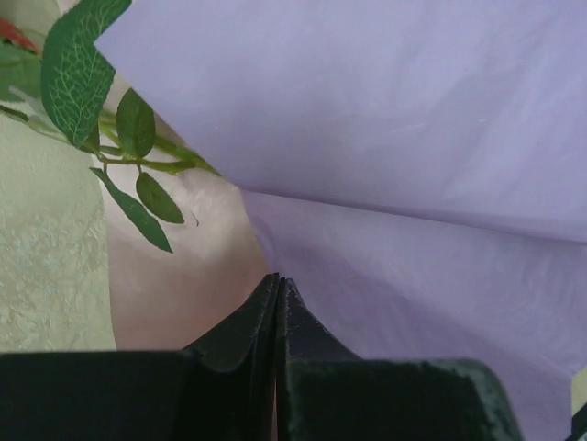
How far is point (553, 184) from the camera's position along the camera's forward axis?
0.116 metres

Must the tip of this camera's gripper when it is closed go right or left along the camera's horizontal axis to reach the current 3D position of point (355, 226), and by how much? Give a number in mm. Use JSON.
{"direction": "right", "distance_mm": 37}

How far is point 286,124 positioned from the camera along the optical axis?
0.111 m

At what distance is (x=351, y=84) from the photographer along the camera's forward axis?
106 millimetres

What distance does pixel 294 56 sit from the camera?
10.2 cm

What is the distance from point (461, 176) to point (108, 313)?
211 millimetres

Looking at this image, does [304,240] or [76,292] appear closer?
[304,240]

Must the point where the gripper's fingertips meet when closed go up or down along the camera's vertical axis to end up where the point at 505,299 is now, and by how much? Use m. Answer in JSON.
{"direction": "down", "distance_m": 0.021}

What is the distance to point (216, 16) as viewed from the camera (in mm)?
98

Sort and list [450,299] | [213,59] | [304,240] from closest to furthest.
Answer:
[213,59], [304,240], [450,299]

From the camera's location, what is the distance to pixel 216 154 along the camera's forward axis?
0.118 metres

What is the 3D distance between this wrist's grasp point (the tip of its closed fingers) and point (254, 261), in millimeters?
64

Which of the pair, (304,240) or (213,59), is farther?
(304,240)

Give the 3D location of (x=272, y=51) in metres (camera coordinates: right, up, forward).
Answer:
(-0.008, 0.049, 0.102)

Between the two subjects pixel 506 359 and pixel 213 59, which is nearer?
pixel 213 59

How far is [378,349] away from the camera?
204mm

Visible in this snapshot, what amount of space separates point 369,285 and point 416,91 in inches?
4.43

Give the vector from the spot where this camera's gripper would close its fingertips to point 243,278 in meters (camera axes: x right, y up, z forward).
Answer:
(-0.025, -0.008, 0.065)

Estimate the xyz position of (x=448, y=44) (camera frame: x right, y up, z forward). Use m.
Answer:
(0.043, 0.052, 0.102)

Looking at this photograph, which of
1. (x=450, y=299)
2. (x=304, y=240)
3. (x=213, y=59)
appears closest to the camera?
(x=213, y=59)

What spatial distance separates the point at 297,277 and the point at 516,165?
11.2 centimetres

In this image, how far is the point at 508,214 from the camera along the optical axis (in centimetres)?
12.2

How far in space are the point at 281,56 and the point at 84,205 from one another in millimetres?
156

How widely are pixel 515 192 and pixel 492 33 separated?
0.164 feet

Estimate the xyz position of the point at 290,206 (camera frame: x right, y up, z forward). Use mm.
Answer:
(-5, 9, 177)

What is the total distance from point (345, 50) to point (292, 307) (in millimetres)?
76

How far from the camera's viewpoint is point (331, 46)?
10.2 cm
